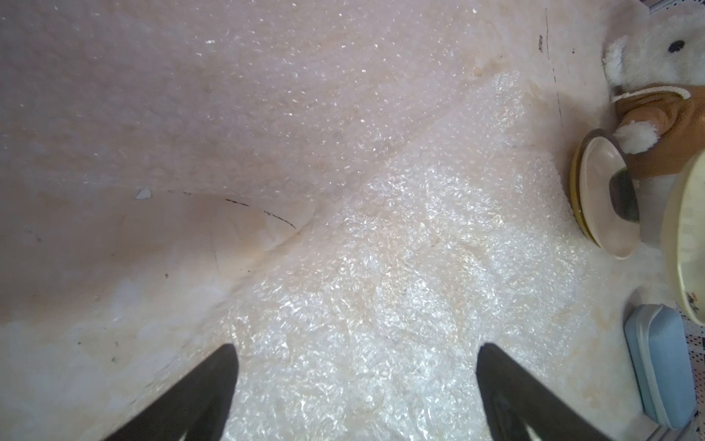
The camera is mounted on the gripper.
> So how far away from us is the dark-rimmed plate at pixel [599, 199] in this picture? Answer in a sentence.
The dark-rimmed plate at pixel [599, 199] has a depth from the camera of 34.7 centimeters.
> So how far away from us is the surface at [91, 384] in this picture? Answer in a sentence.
The surface at [91, 384] has a depth from the camera of 12.7 centimeters.
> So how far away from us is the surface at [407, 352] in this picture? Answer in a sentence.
The surface at [407, 352] has a depth from the camera of 20.8 centimeters.
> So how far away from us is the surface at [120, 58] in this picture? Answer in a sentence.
The surface at [120, 58] has a depth from the camera of 13.8 centimeters.
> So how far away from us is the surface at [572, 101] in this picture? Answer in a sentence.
The surface at [572, 101] has a depth from the camera of 34.0 centimeters.
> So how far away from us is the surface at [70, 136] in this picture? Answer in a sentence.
The surface at [70, 136] has a depth from the camera of 12.8 centimeters.
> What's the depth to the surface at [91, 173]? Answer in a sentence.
The z-distance from the camera to the surface at [91, 173] is 13.0 centimeters.
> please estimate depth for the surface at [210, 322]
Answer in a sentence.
Relative to the camera, the surface at [210, 322] sits at a depth of 15.0 centimeters.
